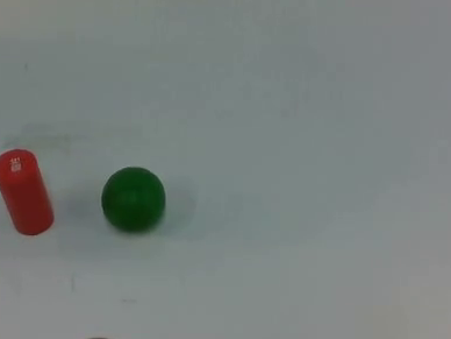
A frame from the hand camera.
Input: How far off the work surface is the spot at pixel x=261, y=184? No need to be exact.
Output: roughly 0.00 m
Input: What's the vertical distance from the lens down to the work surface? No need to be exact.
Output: roughly 0.38 m
